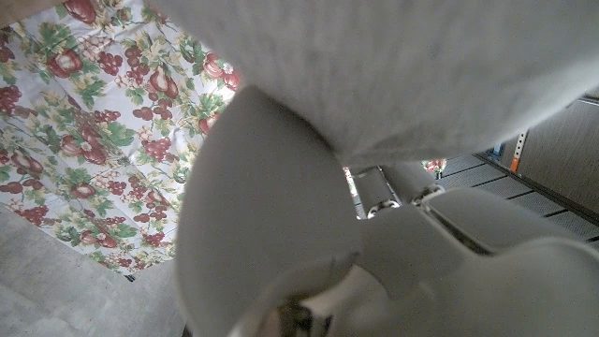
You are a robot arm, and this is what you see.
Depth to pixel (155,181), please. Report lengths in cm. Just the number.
78
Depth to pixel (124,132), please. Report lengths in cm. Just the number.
69
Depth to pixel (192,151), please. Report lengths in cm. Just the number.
78
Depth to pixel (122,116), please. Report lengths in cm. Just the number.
68
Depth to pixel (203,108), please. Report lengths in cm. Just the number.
67
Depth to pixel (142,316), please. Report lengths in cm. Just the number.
118
